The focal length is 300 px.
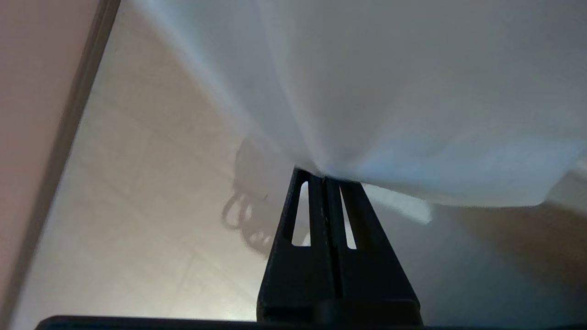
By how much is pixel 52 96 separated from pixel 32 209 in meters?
0.365

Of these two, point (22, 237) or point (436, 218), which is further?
point (22, 237)

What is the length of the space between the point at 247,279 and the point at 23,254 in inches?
32.26

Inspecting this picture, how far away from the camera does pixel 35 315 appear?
39.42 inches

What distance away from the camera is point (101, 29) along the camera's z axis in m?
0.847

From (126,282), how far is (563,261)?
3.164 feet

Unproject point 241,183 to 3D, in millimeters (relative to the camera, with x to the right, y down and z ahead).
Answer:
(-116, 42, 668)

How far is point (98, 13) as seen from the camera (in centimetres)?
83.2

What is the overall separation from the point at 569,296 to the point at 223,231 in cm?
62.3

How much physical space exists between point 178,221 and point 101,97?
0.441m

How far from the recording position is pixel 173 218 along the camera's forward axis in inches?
29.61

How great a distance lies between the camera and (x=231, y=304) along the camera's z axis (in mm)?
683

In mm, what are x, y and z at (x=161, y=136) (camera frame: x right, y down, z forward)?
(-335, -72, 762)

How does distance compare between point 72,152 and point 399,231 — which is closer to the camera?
point 399,231

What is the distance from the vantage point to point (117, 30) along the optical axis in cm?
79.9

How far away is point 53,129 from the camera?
2.915ft

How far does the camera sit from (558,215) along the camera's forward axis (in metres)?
0.438

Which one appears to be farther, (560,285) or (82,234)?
(82,234)

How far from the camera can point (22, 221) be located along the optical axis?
0.918 metres

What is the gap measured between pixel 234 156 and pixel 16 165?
680 mm

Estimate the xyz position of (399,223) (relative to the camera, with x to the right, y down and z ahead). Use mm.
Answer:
(190, 104, 531)
